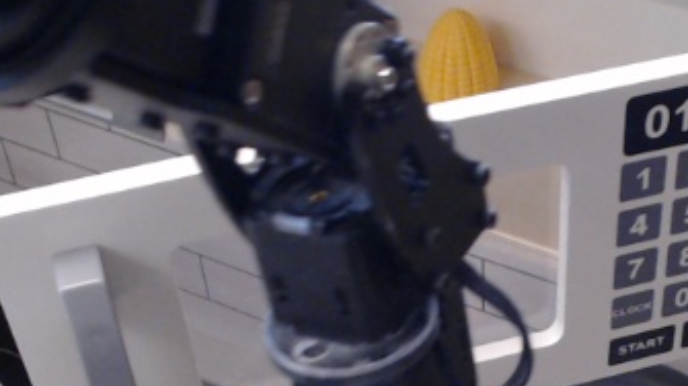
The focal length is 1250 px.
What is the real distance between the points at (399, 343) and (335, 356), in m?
0.014
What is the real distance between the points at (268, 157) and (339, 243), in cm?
3.6
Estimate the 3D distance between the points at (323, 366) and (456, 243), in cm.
4.0
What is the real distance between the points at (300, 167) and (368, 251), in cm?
2.8
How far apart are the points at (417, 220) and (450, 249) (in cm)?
1.8
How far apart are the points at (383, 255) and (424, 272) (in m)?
0.009
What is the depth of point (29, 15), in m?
0.159
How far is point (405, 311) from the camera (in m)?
0.278
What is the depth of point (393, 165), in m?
0.244
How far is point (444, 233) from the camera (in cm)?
26.9
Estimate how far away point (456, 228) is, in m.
0.274
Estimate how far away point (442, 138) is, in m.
0.259
